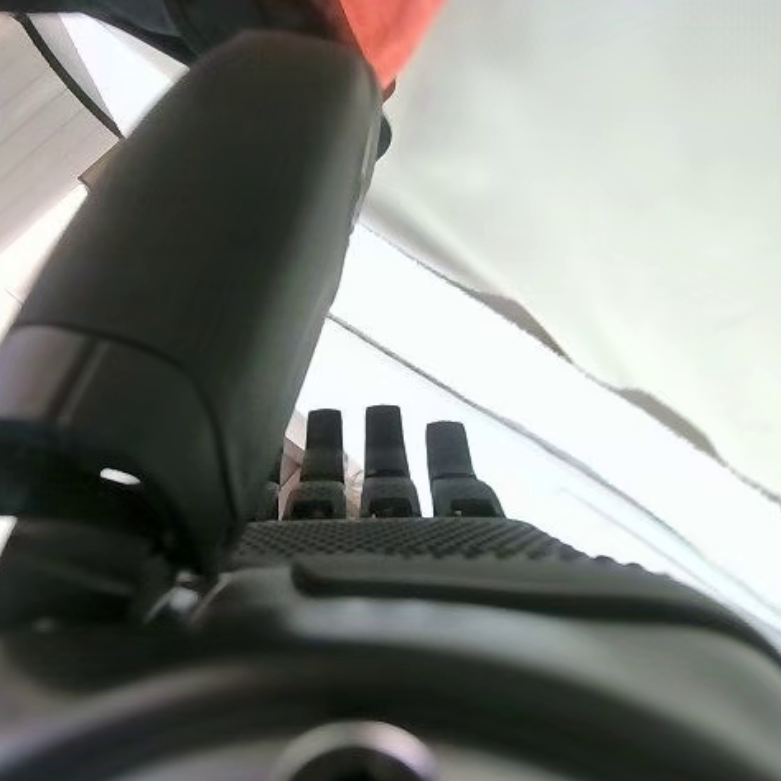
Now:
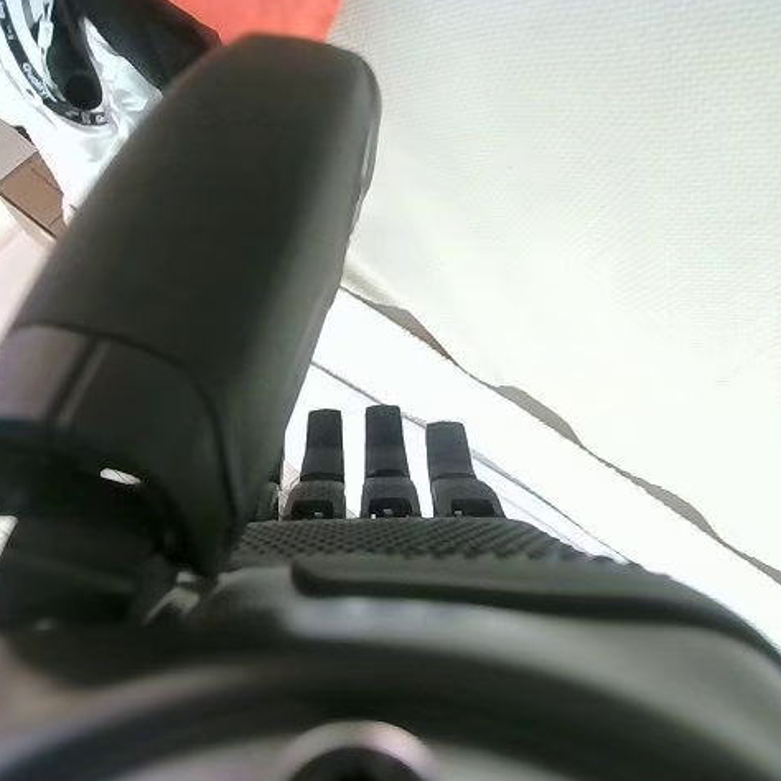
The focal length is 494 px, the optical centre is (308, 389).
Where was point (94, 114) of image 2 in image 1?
hidden
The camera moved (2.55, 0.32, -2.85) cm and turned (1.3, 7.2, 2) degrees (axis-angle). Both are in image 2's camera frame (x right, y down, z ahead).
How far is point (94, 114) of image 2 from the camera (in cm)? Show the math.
Match in image 1: hidden, so can't triangulate
Depth by eye ~ 42.2 cm
